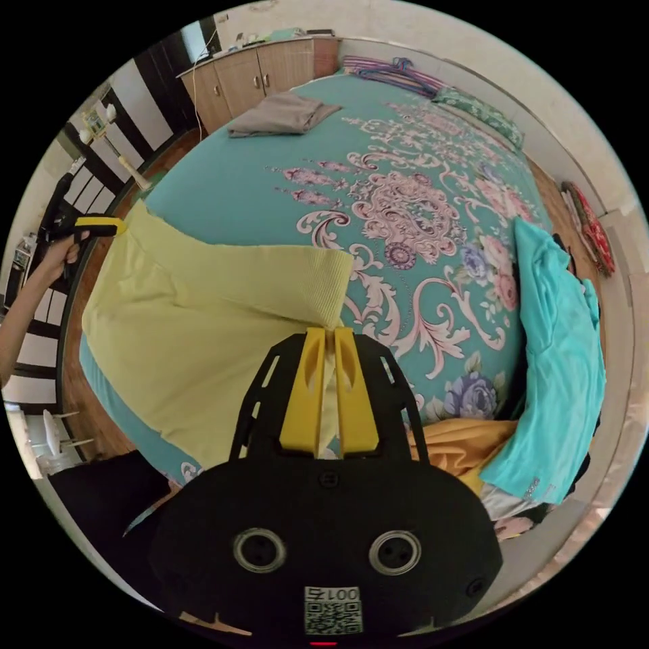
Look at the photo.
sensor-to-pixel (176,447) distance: 203mm
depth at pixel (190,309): 230mm
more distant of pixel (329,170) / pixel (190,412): pixel (329,170)
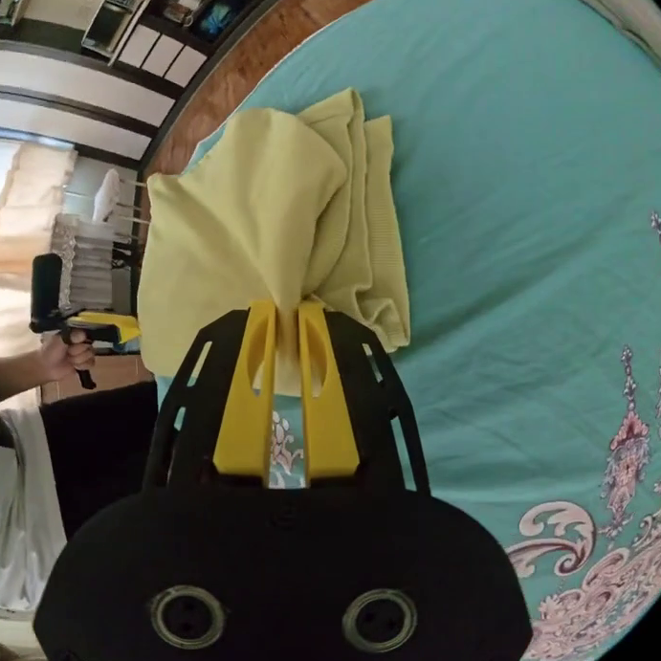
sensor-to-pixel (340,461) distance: 64mm
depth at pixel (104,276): 1337mm
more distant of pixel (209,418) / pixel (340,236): pixel (340,236)
